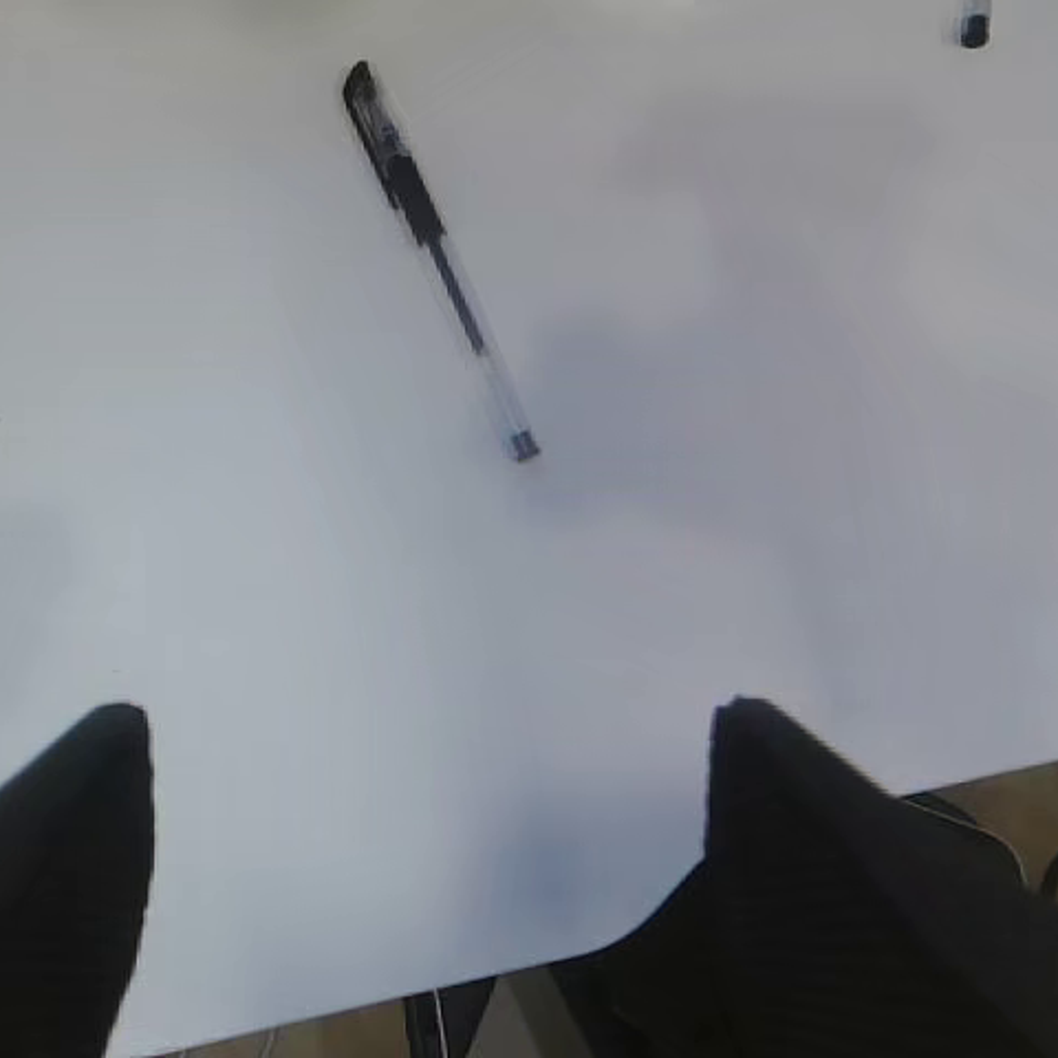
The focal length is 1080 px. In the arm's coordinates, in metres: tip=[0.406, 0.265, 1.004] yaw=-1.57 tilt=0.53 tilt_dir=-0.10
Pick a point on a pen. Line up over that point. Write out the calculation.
Pen: pixel (439, 258)
Spot straight below the gripper: (378, 704)
Error right in the image ≈ 0.019 m
Error up in the image ≈ 0.150 m
Image right, in the arm's axes = (cos(yaw), sin(yaw)) = (cos(-1.57), sin(-1.57)) = (0.001, -1.000)
Image up, in the arm's axes = (-sin(yaw), cos(yaw)) = (1.000, 0.001)
Move = error right × image right + error up × image up = 0.019 × (0.001, -1.000) + 0.150 × (1.000, 0.001) = (0.150, -0.019) m
Target = tip + move = (0.406, 0.265) + (0.150, -0.019) = (0.556, 0.246) m
Distance to move = √(0.150² + (-0.019)²) = 0.151 m
Lined up before the move (within 0.02 m)? 0.151 ≥ 0.02, so no
